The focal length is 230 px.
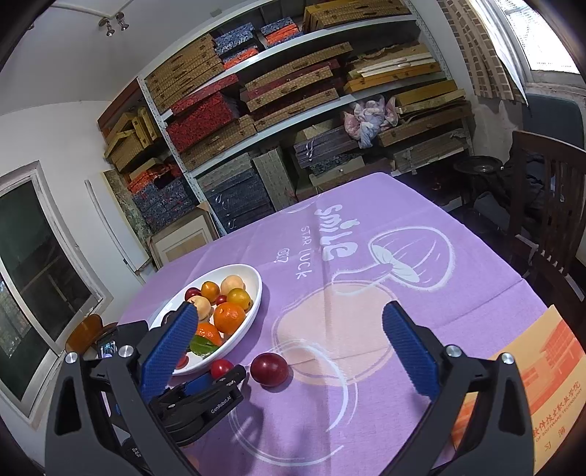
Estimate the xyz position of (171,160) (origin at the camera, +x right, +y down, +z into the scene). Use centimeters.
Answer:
(-109.9, -74.3, 179.0)

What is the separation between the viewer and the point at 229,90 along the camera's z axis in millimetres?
1079

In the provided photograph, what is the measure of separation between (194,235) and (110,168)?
0.99 meters

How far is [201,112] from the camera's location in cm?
106.8

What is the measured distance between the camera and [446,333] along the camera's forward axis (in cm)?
16.7

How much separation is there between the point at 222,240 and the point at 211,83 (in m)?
1.01

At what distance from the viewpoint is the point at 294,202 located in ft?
4.70

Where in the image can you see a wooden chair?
(546,205)

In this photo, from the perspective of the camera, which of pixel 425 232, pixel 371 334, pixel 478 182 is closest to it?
pixel 371 334

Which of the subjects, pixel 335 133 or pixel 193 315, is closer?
pixel 193 315

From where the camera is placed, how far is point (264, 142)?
4.443 feet

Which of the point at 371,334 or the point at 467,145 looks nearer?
the point at 371,334

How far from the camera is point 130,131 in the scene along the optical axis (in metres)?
1.25

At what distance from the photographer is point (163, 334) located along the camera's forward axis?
0.08m

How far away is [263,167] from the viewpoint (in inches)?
52.85

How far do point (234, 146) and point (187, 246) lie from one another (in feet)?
2.45

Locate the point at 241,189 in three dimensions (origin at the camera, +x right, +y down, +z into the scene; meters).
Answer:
(-0.306, -0.331, 1.400)

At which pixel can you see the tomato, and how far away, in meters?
(221,368), 0.219 meters

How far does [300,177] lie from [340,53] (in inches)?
35.27
